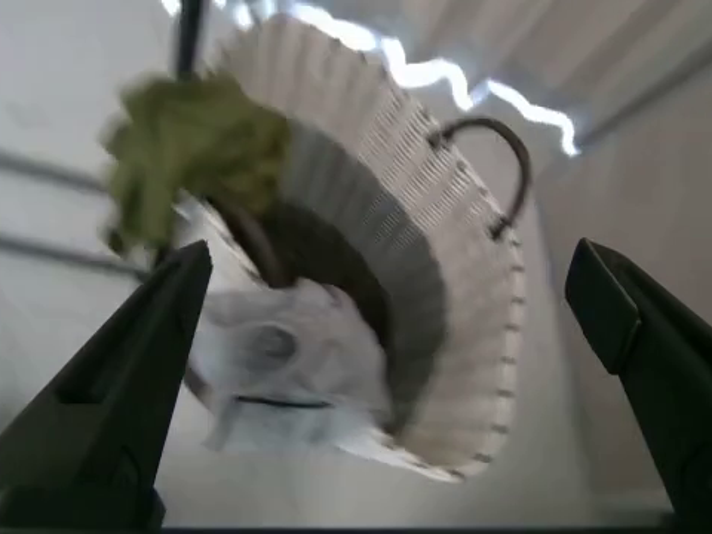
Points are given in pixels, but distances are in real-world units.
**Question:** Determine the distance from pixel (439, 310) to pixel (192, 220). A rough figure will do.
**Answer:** approx 366 mm

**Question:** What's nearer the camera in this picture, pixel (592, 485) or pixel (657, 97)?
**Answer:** Looks like pixel (592, 485).

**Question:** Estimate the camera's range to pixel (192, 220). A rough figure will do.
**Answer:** 388 mm, roughly.

